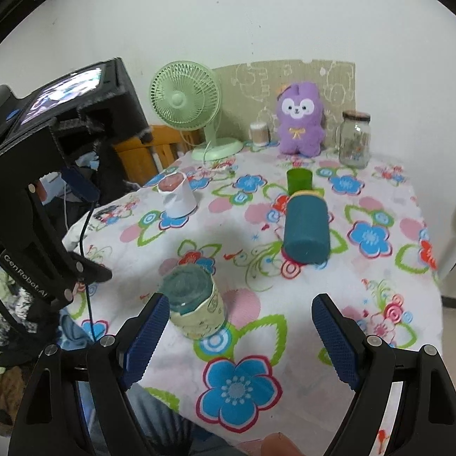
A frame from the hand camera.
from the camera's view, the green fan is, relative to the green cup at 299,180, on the left.
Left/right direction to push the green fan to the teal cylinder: right.
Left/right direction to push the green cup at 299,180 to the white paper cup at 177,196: left.
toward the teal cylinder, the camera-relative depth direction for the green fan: closer
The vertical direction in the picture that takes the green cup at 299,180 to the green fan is up.
